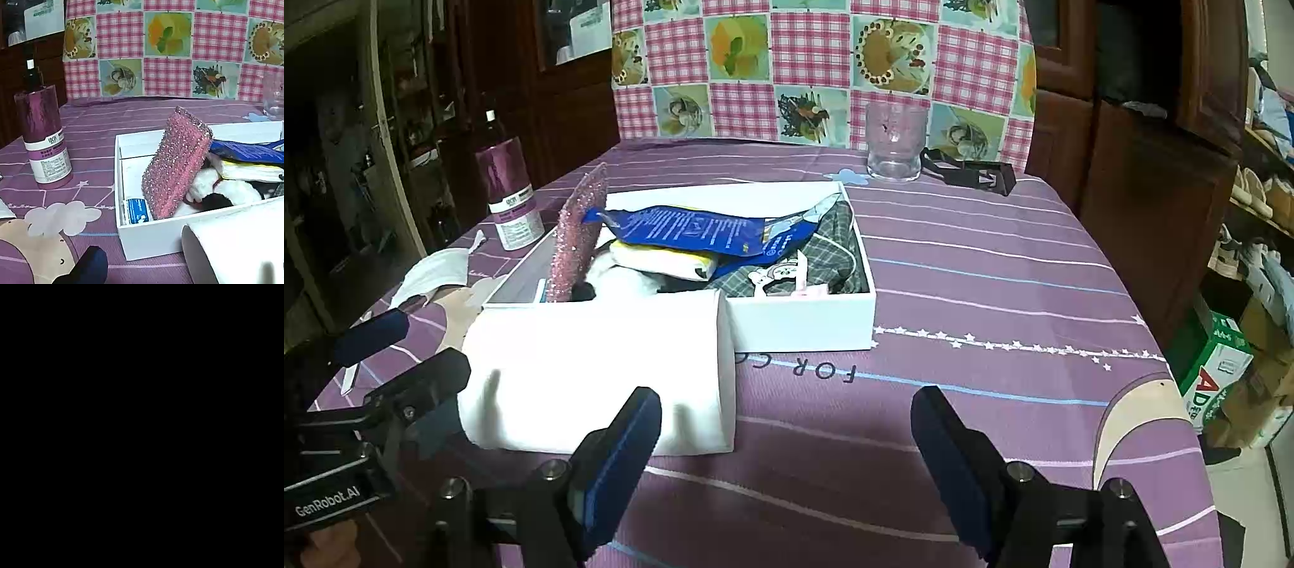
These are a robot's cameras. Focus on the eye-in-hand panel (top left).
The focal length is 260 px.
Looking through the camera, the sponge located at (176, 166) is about 0.23 meters away.
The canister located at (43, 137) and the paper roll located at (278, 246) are 0.28 meters apart.
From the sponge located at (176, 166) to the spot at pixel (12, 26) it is 0.82 meters.
